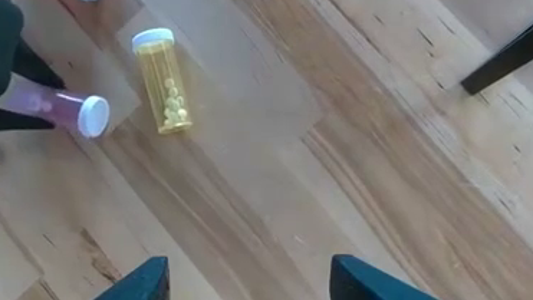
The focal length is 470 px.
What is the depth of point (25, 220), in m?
0.331
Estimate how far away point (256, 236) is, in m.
0.303
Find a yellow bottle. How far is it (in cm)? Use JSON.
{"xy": [161, 79], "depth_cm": 30.8}
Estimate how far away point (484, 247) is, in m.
0.280
